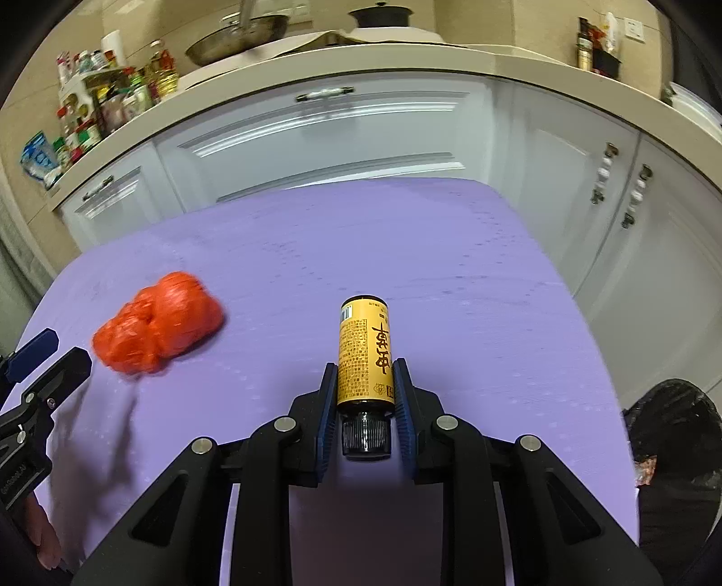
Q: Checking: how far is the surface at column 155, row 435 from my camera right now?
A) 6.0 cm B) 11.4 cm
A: B
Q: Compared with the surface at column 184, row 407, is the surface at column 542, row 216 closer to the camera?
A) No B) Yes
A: A
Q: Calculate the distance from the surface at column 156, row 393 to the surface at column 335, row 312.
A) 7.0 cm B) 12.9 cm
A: B
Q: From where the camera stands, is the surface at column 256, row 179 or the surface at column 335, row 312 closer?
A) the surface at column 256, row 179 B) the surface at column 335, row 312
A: B
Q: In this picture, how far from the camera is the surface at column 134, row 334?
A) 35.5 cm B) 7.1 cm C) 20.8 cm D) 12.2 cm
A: D
